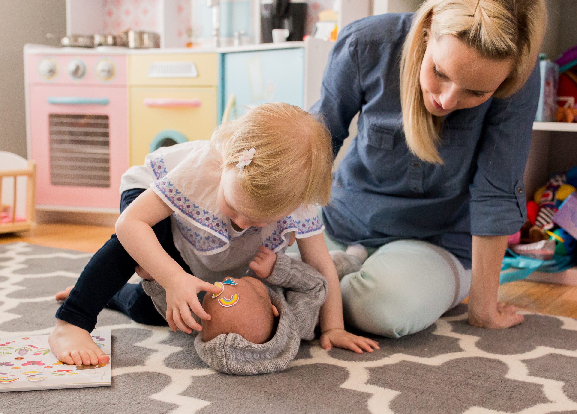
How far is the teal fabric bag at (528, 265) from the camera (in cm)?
150.4
